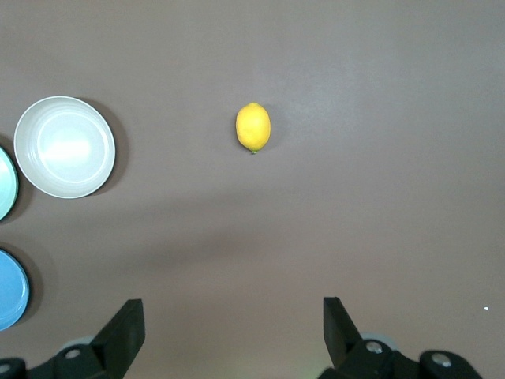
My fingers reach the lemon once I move 0.013 m to the right, 0.127 m up and 0.401 m forward.
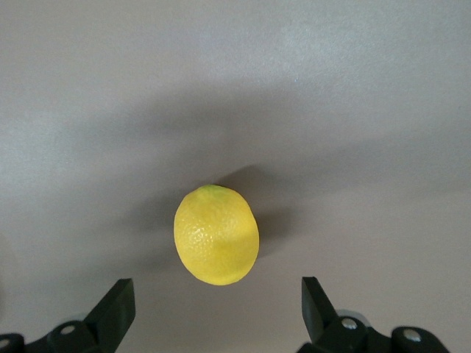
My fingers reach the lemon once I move 0.004 m to the left, 0.015 m up and 0.040 m forward.
